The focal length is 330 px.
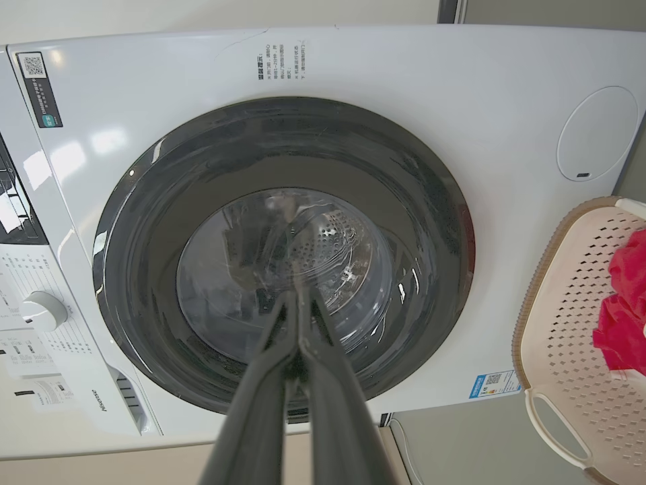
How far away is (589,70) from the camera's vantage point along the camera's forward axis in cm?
34.1

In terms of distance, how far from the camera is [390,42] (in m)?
0.302

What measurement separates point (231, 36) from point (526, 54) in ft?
0.913

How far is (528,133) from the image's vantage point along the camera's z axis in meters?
0.369

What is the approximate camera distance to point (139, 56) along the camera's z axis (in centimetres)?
27.8

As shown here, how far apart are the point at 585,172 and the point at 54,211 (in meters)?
0.610

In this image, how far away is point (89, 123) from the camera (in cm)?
30.0

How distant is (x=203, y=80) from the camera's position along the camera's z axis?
29.6 cm

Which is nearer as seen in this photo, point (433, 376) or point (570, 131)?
point (570, 131)

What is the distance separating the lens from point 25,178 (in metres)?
0.316

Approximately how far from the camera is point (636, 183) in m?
0.408

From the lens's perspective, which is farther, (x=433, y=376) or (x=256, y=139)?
(x=433, y=376)

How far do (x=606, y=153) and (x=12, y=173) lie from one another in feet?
2.153

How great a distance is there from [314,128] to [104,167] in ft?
0.724

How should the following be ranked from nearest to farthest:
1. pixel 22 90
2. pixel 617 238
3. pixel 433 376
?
pixel 22 90
pixel 617 238
pixel 433 376

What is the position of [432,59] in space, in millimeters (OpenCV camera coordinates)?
(102, -171, 315)

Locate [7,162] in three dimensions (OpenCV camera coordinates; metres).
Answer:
(-0.326, -0.083, 0.307)

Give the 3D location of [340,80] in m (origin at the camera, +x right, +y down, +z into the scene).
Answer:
(0.016, -0.152, 0.310)

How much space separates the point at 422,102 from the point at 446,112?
2.9 cm

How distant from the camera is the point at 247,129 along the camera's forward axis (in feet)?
1.014

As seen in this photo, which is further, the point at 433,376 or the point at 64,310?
the point at 433,376

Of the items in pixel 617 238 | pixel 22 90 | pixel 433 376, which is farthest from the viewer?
pixel 433 376

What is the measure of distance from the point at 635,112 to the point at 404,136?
0.271 metres
